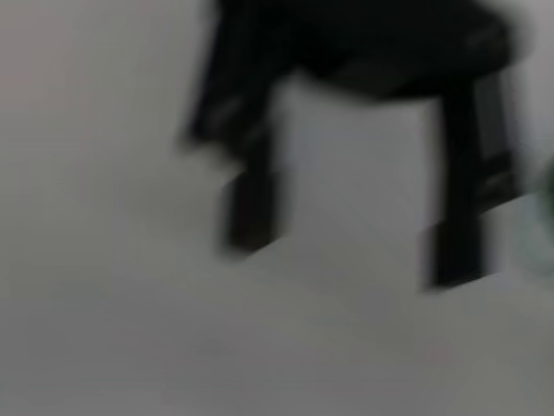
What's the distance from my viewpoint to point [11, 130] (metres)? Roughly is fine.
0.36 metres
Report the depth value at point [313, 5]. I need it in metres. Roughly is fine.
0.25 metres
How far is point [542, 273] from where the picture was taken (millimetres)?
395 millimetres
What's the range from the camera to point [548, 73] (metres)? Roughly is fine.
0.47 metres
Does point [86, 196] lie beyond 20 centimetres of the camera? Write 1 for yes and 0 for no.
1
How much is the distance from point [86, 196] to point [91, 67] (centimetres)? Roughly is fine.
6 centimetres
